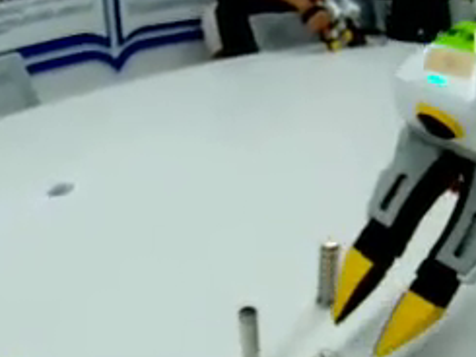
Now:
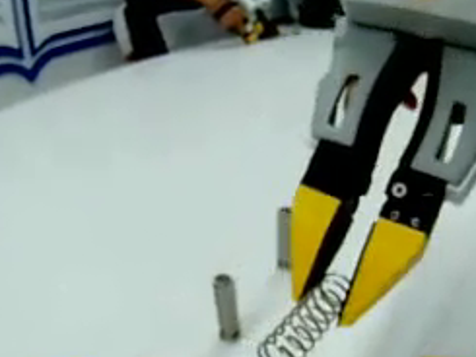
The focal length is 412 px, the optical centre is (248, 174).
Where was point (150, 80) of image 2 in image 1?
[237, 78]
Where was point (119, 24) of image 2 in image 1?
[208, 21]
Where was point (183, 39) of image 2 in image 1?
[272, 40]
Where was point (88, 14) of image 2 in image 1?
[177, 9]
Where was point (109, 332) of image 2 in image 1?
[203, 295]
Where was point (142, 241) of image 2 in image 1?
[238, 217]
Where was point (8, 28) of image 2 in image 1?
[97, 16]
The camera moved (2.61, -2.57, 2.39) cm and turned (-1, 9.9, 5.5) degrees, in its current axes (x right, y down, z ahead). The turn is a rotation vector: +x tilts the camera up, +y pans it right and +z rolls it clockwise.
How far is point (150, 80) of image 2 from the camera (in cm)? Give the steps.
In image 1: (237, 78)
Lens distortion: small
With the camera's turn undone = (237, 78) rotated by (1, -9.9, -5.5) degrees = (155, 73)
Disparity in y = 73 - 80 = -7 px, too small to triangulate
Depth ≈ 104.2 cm
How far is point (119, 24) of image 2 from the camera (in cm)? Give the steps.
In image 1: (208, 21)
Lens distortion: too large to triangulate
Depth ≈ 232.0 cm
